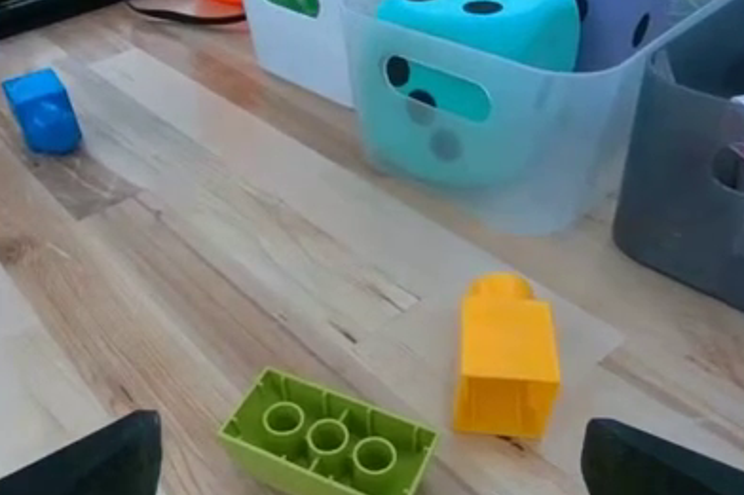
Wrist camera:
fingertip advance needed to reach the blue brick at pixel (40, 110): 28 centimetres.
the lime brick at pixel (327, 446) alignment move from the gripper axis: 1 centimetre to the left and 5 centimetres down.
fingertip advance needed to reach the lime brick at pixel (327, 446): 8 centimetres.
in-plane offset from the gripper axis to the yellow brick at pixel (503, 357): 5 centimetres to the right and 2 centimetres down.
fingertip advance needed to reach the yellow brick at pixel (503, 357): 9 centimetres.
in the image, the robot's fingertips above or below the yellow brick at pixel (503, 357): Below.
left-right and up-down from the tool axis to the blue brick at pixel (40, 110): 17 centimetres to the left and 5 centimetres up.
